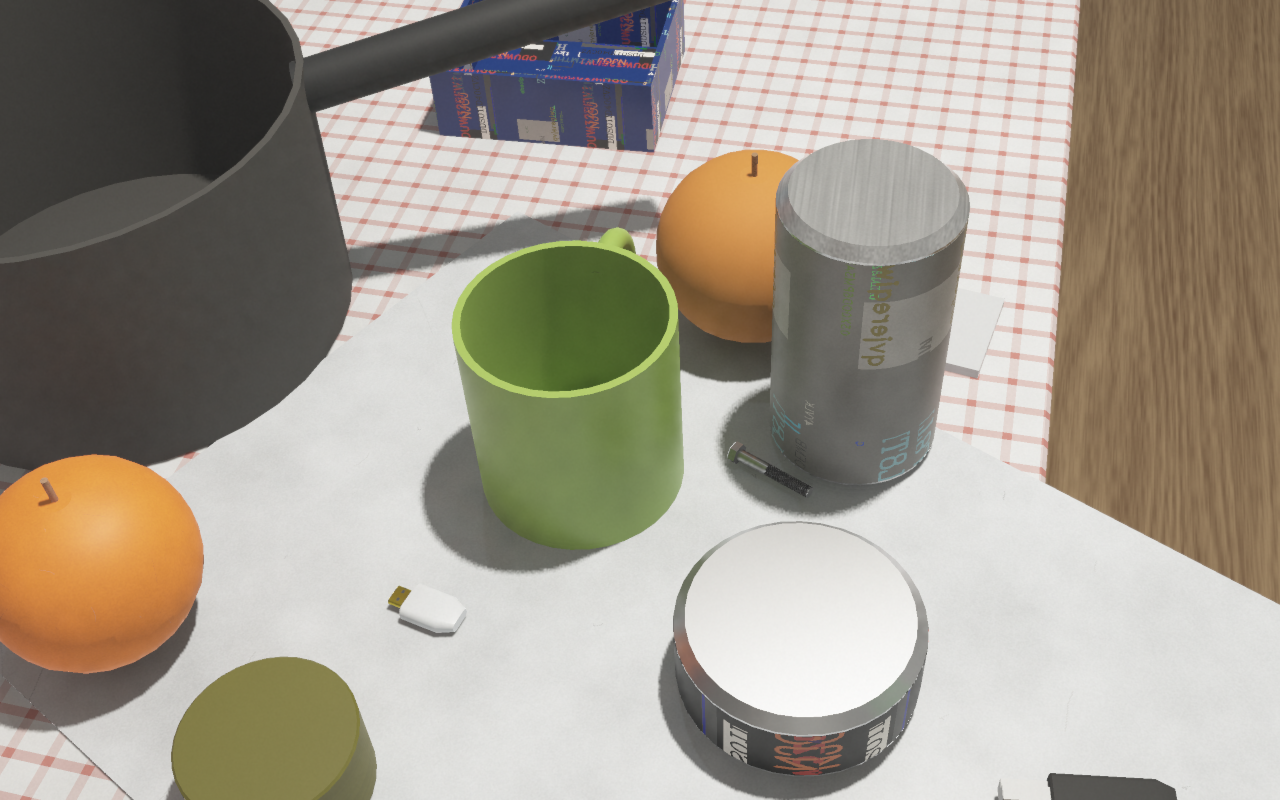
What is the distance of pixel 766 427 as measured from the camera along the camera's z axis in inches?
22.51

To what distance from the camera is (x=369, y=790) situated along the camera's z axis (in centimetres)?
46.5

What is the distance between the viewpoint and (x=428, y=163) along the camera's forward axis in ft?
2.312

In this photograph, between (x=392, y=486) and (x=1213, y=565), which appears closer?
(x=392, y=486)

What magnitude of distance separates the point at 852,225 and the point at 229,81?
33.0cm

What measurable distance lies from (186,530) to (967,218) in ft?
0.949

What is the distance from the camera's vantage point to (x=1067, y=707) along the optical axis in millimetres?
479

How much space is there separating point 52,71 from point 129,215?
7.4 centimetres

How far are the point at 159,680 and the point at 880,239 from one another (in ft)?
0.974

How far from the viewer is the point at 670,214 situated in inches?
22.56

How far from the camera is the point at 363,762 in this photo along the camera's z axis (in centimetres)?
45.6

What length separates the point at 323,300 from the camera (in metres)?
0.600

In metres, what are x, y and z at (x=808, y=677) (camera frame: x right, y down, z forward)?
(0.054, 0.089, 0.451)

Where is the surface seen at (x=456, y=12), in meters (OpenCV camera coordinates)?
(-0.073, -0.154, 0.561)

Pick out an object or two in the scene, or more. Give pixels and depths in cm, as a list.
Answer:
- can (863, 307): 47.5 cm

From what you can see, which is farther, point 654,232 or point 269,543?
point 654,232

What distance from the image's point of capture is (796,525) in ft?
1.617

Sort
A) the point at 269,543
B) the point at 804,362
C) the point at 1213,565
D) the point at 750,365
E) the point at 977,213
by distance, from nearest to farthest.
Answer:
the point at 804,362, the point at 269,543, the point at 750,365, the point at 977,213, the point at 1213,565
